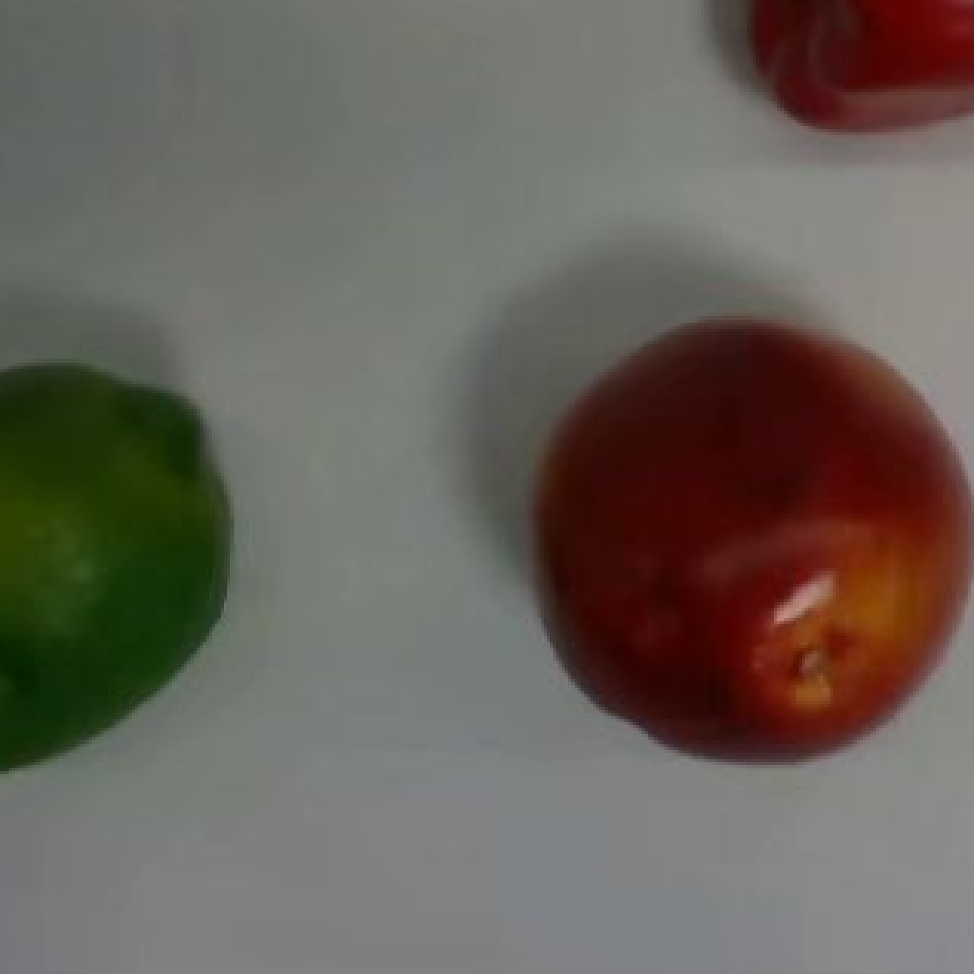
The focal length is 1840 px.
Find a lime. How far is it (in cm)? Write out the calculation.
Position in the image: (26, 554)
Edges: (15, 370), (15, 766)
Size in pixels = 766 - 370 = 396 px
Real size ≈ 7.0 cm
Depth = focal length * real size / size in pixels = 1840 * 7.0 / 396 = 32.5 cm
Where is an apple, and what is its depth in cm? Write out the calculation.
Position in the image: (754, 499)
Edges: (536, 540), (972, 540)
Size in pixels = 972 - 536 = 436 px
Real size ≈ 7.2 cm
Depth = focal length * real size / size in pixels = 1840 * 7.2 / 436 = 30.4 cm
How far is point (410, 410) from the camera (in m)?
0.36
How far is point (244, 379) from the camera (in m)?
0.36
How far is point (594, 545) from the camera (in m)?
0.30
